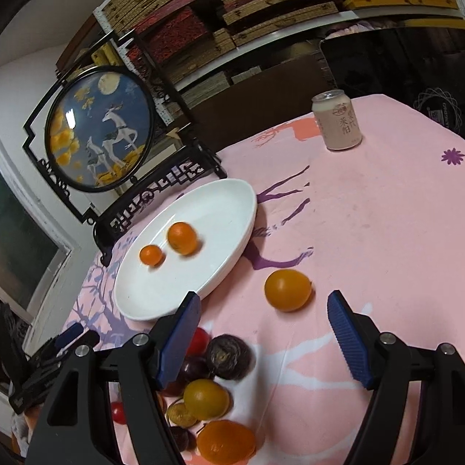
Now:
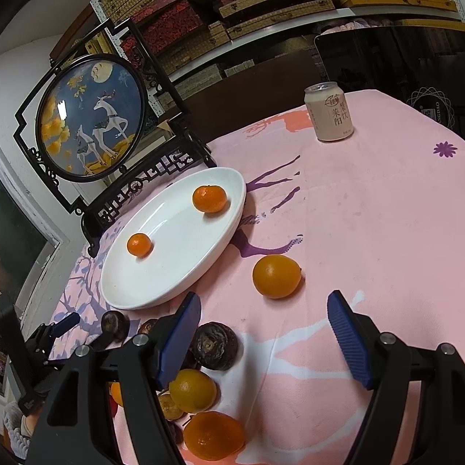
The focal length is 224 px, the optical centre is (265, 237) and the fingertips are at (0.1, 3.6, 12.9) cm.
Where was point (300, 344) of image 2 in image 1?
[310, 355]
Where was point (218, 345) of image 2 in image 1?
[231, 356]
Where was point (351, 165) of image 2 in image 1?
[360, 175]
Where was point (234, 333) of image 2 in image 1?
[246, 345]
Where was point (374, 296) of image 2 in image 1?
[384, 309]
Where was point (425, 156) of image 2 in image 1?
[433, 164]
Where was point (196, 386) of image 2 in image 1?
[210, 395]
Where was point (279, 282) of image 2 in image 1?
[289, 296]
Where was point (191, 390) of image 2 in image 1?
[204, 399]
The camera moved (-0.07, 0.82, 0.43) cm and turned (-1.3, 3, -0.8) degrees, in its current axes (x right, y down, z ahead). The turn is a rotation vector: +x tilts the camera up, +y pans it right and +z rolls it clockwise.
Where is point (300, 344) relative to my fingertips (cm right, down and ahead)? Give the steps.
Same point in image 1: (310, 355)
Lens distortion: too large to triangulate
Depth ≈ 14.9 cm
Right of the camera ≈ 2.5 cm
Down from the camera ≈ 7.8 cm
Offset = (right, down, depth) - fingertips = (2.5, 7.8, 14.9) - (0.1, 3.6, 12.9) = (2.4, 4.2, 2.0) cm
If I closed now, would that point be between the fingertips? no
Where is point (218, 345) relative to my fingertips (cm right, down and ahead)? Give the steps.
Same point in image 1: (231, 356)
Lens distortion: too large to triangulate
Depth ≈ 15.3 cm
Right of the camera ≈ -3.6 cm
Down from the camera ≈ 8.2 cm
Offset = (right, down, depth) - fingertips = (-3.6, 8.2, 15.3) - (0.1, 3.6, 12.9) = (-3.7, 4.6, 2.4) cm
If I closed now, would that point be between the fingertips? no
